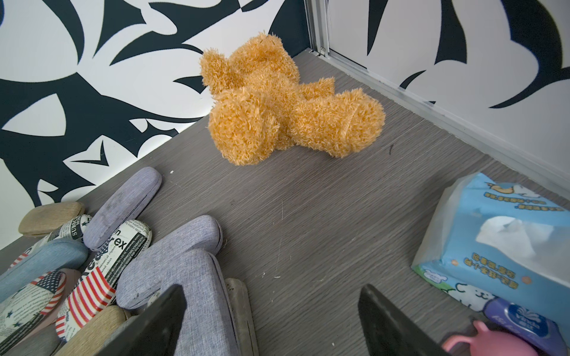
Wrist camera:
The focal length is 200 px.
By how much does the camera's distance to the orange teddy bear at pixel (278, 102) exceed its distance to the blue-white tissue packet at pixel (493, 246)?
A) 12.7 cm B) 17.8 cm
Answer:
A)
Which is closer: the point at (147, 244), the point at (338, 222)?
A) the point at (147, 244) B) the point at (338, 222)
Answer:
B)
Ranking the point at (418, 227) and the point at (359, 186) by distance from the camera, which comes out farther?
A) the point at (418, 227) B) the point at (359, 186)
Answer:
B)
does the point at (219, 270) sit closer to the lens than the point at (65, 45) does
A) No B) Yes
Answer:
B)
Range to the point at (488, 188)?
A) 17.4 cm B) 38.0 cm
Answer:
A)
